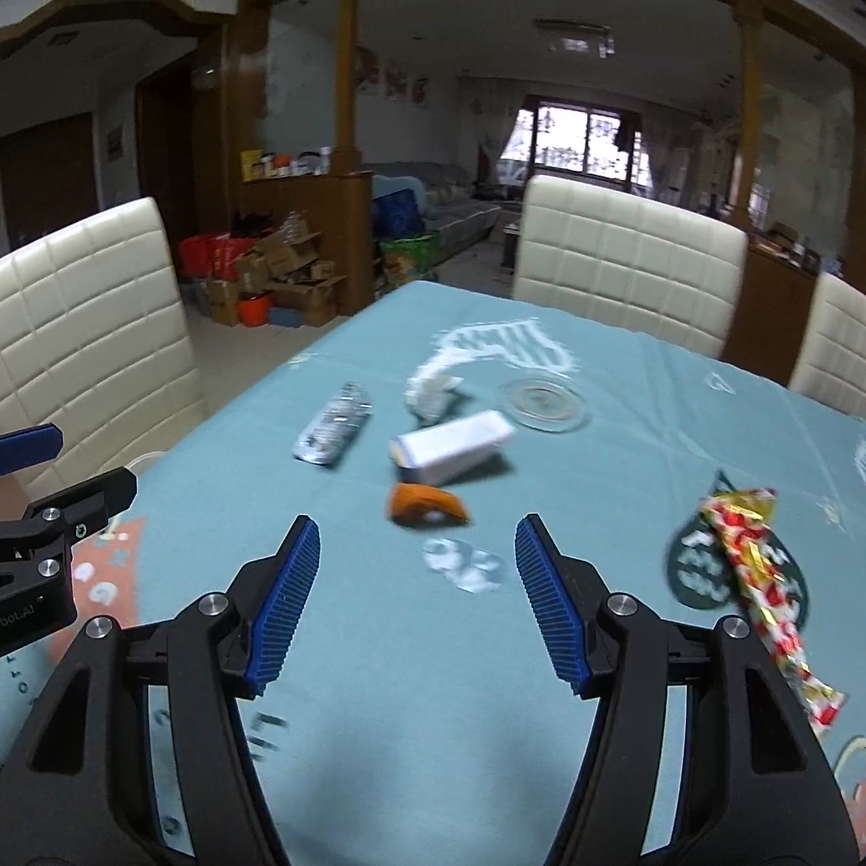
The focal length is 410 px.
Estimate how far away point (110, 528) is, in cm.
23.4
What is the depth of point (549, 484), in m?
0.291
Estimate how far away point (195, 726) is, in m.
0.044
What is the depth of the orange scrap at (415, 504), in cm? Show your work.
Physical span: about 4.7 cm
Endpoints: (388, 504), (464, 504)
Apparent span = 464 - 388 = 76 px
Depth = focal length * physical span / apparent span = 410 * 4.7 / 76 = 25.4 cm
